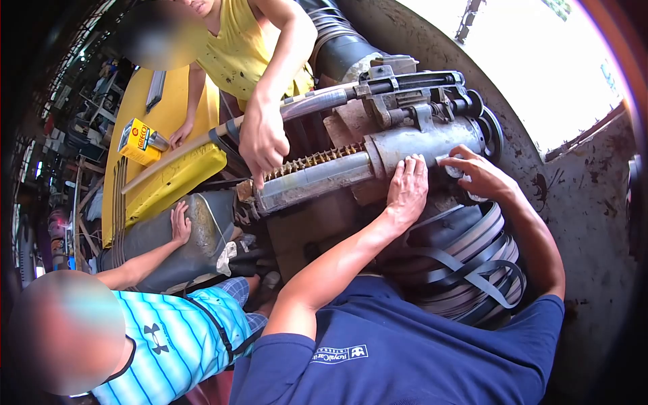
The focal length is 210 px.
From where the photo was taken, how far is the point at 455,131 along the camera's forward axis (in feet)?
1.356

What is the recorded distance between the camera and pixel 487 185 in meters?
0.290

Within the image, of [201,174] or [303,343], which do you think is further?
[201,174]

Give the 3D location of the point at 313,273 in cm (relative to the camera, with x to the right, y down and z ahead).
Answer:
(-2.2, 10.1, 30.8)

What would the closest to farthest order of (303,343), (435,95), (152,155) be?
1. (303,343)
2. (435,95)
3. (152,155)

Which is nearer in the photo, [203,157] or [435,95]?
[435,95]

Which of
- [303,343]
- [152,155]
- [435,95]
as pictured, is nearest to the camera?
[303,343]

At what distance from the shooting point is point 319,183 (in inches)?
17.02

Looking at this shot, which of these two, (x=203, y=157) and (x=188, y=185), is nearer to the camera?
(x=203, y=157)

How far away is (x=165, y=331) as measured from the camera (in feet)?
1.075

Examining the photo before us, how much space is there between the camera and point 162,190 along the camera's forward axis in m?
0.758

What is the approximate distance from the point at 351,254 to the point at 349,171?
185 mm

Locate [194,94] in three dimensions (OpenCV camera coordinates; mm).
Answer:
(-604, -516, 702)

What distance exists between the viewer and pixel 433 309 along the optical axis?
0.525 meters

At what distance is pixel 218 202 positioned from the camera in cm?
90.4

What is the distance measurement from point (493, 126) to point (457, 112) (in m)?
0.116

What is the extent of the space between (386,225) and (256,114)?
0.289 m

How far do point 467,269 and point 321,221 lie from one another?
98.4cm

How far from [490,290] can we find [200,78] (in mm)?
1347

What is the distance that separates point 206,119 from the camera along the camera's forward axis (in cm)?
76.7

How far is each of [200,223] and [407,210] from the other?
0.741 m

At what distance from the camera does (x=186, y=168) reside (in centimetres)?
74.0

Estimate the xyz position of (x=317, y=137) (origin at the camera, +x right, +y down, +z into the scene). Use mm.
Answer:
(-48, -348, 991)
